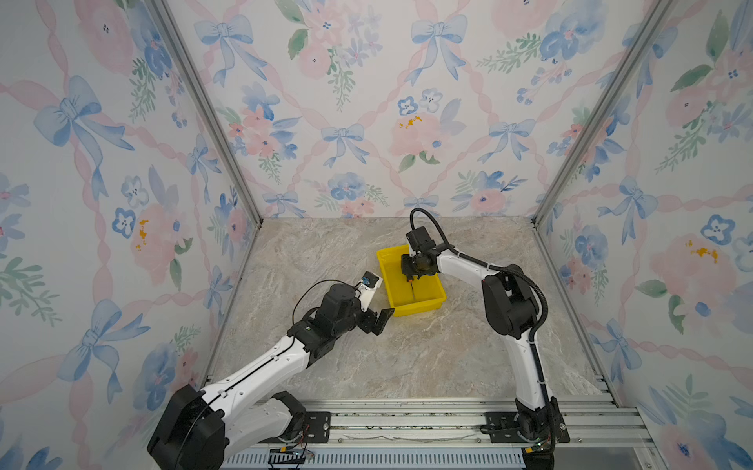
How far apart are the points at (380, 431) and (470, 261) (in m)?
0.500
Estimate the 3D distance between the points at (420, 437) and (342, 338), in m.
0.339
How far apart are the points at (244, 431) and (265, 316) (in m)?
0.475
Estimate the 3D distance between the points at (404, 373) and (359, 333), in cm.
18.4
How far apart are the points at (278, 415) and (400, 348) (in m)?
0.392
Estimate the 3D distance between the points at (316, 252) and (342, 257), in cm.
10.6
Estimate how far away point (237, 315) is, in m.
0.958
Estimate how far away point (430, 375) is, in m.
0.845
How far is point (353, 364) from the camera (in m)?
0.863
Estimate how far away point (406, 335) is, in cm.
91.6
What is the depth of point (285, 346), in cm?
54.4
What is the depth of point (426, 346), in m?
0.893
